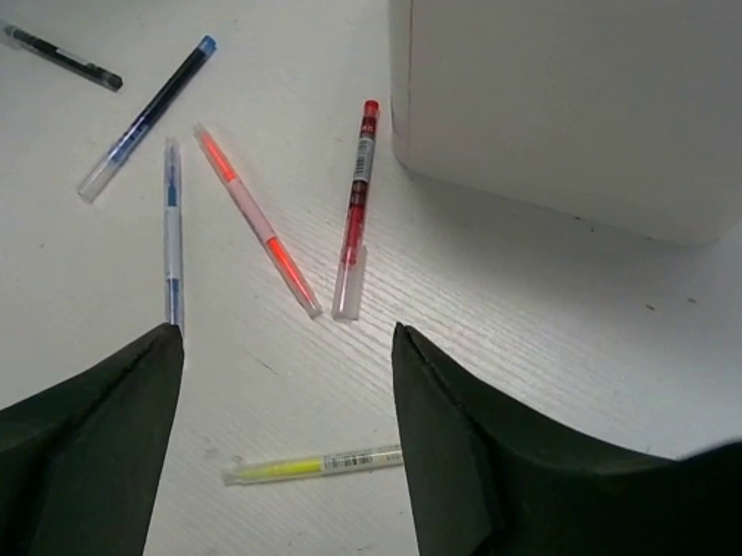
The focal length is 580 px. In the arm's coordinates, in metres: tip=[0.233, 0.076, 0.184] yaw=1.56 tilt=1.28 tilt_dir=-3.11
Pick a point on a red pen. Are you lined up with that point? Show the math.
Red pen: at (348, 294)
Spot straight below the gripper: (341, 426)
Error right in the image ~ 0.005 m
Error up in the image ~ 0.072 m
Image right, in the arm's axes = (cos(yaw), sin(yaw)) = (cos(1.56), sin(1.56)) = (0.011, 1.000)
Image up, in the arm's axes = (-sin(yaw), cos(yaw)) = (-1.000, 0.011)
Move = error right * image right + error up * image up = 0.005 * (0.011, 1.000) + 0.072 * (-1.000, 0.011) = (-0.072, 0.006) m
Goal = tip + move = (0.233, 0.076) + (-0.072, 0.006) = (0.161, 0.082) m
Length of the move = sqrt((-0.072)**2 + 0.006**2) = 0.072 m
Lined up (within 0.02 m)? 0.072 >= 0.02, so no
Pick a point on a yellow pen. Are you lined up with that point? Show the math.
Yellow pen: at (374, 458)
Spot straight below the gripper: (341, 426)
Error right in the image ~ 0.017 m
Error up in the image ~ -0.017 m
Image right, in the arm's axes = (cos(yaw), sin(yaw)) = (cos(1.56), sin(1.56)) = (0.011, 1.000)
Image up, in the arm's axes = (-sin(yaw), cos(yaw)) = (-1.000, 0.011)
Move = error right * image right + error up * image up = 0.017 * (0.011, 1.000) + (-0.017) * (-1.000, 0.011) = (0.017, 0.017) m
Goal = tip + move = (0.233, 0.076) + (0.017, 0.017) = (0.250, 0.093) m
Length of the move = sqrt(0.017**2 + 0.017**2) = 0.024 m
Lined up (within 0.02 m)? 0.024 >= 0.02, so no
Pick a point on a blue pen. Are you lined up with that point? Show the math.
Blue pen: at (115, 156)
Spot straight below the gripper: (341, 426)
Error right in the image ~ -0.148 m
Error up in the image ~ 0.175 m
Image right, in the arm's axes = (cos(yaw), sin(yaw)) = (cos(1.56), sin(1.56)) = (0.011, 1.000)
Image up, in the arm's axes = (-sin(yaw), cos(yaw)) = (-1.000, 0.011)
Move = error right * image right + error up * image up = -0.148 * (0.011, 1.000) + 0.175 * (-1.000, 0.011) = (-0.177, -0.146) m
Goal = tip + move = (0.233, 0.076) + (-0.177, -0.146) = (0.056, -0.070) m
Length of the move = sqrt((-0.177)**2 + (-0.146)**2) = 0.229 m
Lined up (within 0.02 m)? 0.229 >= 0.02, so no
